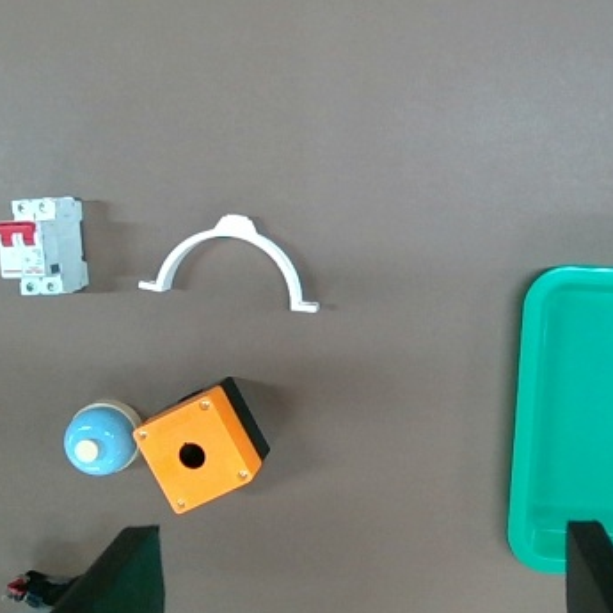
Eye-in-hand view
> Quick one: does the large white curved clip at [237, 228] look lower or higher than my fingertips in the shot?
higher
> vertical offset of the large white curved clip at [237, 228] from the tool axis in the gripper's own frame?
5.9 cm up
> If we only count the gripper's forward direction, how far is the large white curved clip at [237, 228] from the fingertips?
41.3 cm
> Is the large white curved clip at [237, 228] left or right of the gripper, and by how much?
12.7 cm to the left
